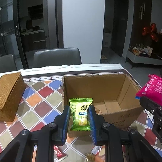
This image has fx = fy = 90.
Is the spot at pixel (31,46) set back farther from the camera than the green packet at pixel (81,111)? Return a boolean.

true

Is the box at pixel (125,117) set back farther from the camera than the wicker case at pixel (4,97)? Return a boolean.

false

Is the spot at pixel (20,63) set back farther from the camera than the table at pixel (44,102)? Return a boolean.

true

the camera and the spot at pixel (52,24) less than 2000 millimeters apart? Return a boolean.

true

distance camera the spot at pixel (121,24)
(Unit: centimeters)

about 237.2 centimeters

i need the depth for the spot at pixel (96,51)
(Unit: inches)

about 55.9 inches

